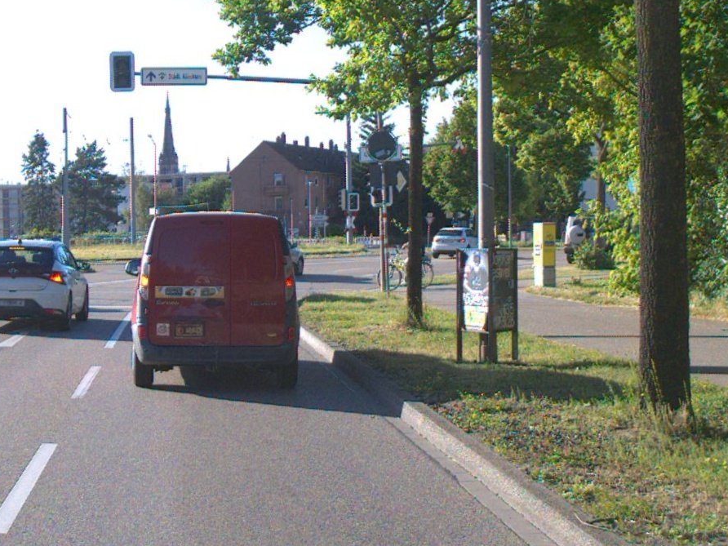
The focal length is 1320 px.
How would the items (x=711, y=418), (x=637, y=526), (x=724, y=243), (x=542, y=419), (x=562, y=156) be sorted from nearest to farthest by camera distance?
(x=637, y=526)
(x=711, y=418)
(x=542, y=419)
(x=724, y=243)
(x=562, y=156)

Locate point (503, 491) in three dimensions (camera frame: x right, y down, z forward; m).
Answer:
(0.85, 1.29, 8.38)

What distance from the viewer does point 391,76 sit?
19.2 m

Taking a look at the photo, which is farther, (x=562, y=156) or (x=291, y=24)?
(x=562, y=156)

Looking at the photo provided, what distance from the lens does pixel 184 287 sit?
12951mm

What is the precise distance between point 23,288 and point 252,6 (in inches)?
221

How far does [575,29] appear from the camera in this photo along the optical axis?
58.9 ft

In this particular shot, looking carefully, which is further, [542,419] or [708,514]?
[542,419]

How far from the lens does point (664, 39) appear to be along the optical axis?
1175 cm

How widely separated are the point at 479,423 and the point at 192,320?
3.75 metres

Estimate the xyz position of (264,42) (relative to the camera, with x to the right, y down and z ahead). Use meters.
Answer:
(-1.54, -3.43, 20.52)

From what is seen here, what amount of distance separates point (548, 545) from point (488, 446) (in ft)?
7.74

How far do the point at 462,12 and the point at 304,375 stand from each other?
28.2ft

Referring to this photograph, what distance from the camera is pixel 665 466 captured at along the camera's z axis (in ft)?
27.8

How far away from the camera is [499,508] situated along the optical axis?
8007 millimetres

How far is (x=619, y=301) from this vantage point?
24954 mm

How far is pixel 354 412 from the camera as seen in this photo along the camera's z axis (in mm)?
12108

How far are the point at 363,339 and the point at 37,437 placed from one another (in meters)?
8.05

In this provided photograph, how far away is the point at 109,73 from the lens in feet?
111

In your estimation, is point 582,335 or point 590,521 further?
point 582,335

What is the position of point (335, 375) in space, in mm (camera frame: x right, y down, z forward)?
(-322, 1107, 15044)

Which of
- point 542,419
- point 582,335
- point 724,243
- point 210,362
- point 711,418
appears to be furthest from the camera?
point 724,243

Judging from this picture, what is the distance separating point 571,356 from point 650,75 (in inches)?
236
